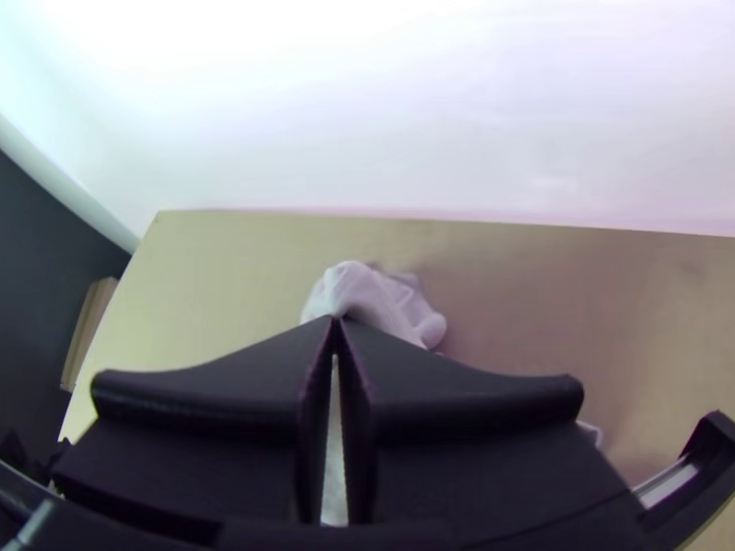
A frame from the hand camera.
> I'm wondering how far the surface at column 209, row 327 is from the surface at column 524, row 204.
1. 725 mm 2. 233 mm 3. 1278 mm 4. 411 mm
4.
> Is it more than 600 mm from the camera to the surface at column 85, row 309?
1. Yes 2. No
1.
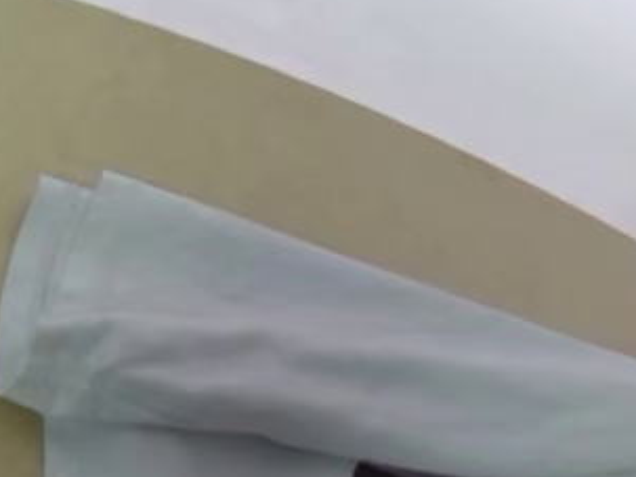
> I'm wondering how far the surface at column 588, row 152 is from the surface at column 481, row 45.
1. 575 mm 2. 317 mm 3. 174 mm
3.
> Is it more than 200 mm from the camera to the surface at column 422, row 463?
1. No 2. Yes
2.
